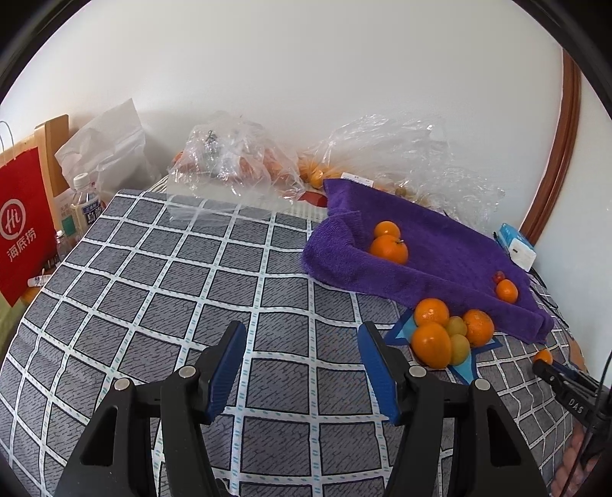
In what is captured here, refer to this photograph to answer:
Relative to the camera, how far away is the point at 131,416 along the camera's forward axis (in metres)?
0.046

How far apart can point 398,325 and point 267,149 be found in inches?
11.52

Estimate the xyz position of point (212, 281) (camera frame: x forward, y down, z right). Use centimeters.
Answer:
(18.4, 1.3, -7.3)

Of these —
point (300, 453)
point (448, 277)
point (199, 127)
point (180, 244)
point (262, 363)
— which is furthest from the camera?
point (199, 127)

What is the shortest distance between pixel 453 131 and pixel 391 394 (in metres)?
0.571

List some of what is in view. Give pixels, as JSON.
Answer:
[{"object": "bottle", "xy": [86, 206]}, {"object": "red paper bag", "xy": [23, 229]}]

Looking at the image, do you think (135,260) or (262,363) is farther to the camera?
(135,260)

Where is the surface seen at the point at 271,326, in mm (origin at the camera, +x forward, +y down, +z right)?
(163, 43, -22)

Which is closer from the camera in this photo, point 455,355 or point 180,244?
point 455,355

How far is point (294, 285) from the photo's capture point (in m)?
0.196

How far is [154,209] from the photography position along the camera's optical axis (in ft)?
0.742

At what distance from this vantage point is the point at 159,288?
163mm

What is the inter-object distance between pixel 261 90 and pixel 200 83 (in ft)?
0.458

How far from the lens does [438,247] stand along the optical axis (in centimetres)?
32.2

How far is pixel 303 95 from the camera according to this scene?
0.378 metres

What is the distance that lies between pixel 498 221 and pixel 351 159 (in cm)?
50.3

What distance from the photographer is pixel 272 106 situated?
39.2 centimetres

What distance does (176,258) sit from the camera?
19.2cm
